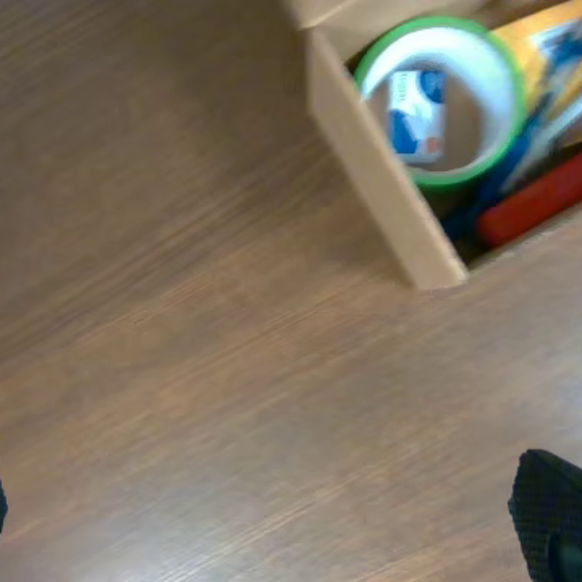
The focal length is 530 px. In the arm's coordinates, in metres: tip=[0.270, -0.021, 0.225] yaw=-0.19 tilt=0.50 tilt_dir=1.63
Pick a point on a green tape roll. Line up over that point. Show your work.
Green tape roll: at (448, 42)
Going straight down, the gripper lands at: (311, 357)
Gap right in the picture: about 0.076 m
Gap up in the picture: about 0.178 m
Picture right, in the arm's axes = (cos(yaw), sin(yaw)) = (cos(-0.19), sin(-0.19)) = (0.982, -0.189)
Picture up, in the arm's axes = (-sin(yaw), cos(yaw)) = (0.189, 0.982)
Move = gap right * picture right + gap up * picture up = 0.076 * (0.982, -0.189) + 0.178 * (0.189, 0.982) = (0.108, 0.160) m
New position = tip + move = (0.270, -0.021) + (0.108, 0.160) = (0.378, 0.139) m
Distance to move = sqrt(0.108^2 + 0.160^2) = 0.193 m
Lined up before the move (within 0.02 m)? 0.193 >= 0.02, so no
